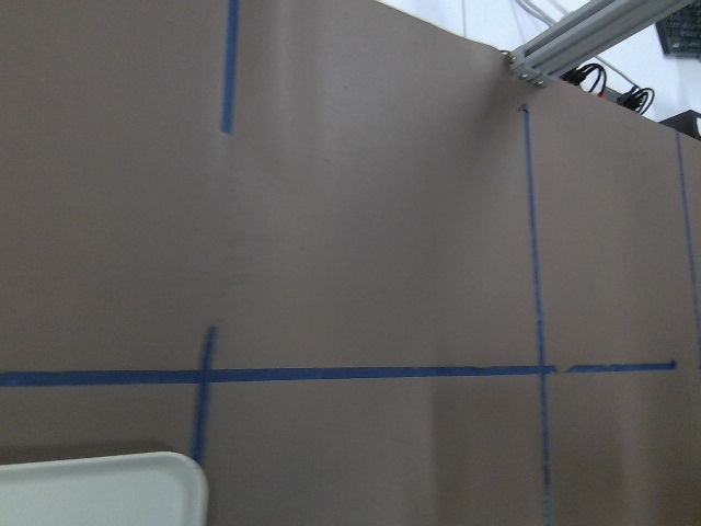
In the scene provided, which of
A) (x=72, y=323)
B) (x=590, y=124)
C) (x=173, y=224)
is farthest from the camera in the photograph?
(x=590, y=124)

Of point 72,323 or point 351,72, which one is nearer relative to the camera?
point 72,323

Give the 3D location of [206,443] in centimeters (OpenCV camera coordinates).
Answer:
(-10.9, 13.4, 38.5)

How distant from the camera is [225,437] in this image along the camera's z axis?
39.3 cm

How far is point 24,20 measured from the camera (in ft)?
1.217

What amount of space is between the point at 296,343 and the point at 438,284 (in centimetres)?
17.3

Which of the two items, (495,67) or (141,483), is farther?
(495,67)

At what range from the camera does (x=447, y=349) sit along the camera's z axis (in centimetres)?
52.1

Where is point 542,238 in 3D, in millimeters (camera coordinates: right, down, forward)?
(236, -34, 627)

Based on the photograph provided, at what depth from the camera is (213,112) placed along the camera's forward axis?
0.434 m

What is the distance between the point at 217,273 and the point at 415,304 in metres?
0.201

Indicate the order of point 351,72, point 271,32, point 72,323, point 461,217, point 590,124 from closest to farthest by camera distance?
point 72,323 → point 271,32 → point 351,72 → point 461,217 → point 590,124

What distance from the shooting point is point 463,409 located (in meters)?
0.518

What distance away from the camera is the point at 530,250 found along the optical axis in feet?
2.006

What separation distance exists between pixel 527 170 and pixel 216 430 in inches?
18.59

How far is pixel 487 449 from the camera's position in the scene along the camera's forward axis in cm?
52.5

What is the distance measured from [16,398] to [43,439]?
3.2 cm

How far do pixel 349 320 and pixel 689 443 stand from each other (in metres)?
0.577

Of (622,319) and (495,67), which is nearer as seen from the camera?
(495,67)

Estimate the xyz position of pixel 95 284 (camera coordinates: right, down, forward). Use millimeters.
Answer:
(-183, 13, 366)

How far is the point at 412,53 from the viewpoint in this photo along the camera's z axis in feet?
1.853

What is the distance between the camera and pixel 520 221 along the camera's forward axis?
0.612 meters

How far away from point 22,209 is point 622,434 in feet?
2.260
